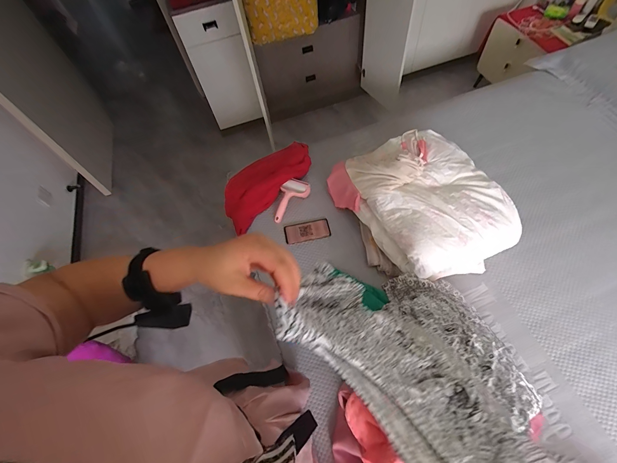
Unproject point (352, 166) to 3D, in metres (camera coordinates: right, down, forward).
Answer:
(0.146, -0.217, 0.990)

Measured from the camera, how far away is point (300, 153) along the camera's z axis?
113.5 cm

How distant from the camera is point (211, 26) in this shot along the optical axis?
121.5 centimetres

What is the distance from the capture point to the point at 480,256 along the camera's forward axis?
87.3cm

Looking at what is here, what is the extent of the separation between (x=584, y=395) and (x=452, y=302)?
41.1cm

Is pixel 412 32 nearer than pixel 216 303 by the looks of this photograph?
No

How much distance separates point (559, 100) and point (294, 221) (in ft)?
3.981

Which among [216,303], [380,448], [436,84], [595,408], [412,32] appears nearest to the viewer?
[380,448]

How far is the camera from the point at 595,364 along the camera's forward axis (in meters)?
0.769

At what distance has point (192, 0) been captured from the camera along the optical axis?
1077 millimetres

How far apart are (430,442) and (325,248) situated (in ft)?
2.377

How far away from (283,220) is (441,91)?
156.9 centimetres

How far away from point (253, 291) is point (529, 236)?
3.266 ft

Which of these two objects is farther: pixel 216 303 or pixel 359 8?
pixel 359 8

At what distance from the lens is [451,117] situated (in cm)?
118.8

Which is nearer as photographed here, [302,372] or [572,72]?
[302,372]

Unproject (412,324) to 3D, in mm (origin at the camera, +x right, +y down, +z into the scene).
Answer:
(204, 182, 583)

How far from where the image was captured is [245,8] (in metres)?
1.270

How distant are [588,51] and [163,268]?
5.995ft

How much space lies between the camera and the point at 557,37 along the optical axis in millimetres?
1554

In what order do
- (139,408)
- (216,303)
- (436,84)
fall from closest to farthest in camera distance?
(139,408)
(216,303)
(436,84)

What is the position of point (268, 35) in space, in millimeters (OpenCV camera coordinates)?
(-195, -954, 1445)

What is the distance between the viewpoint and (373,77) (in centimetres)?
180.5
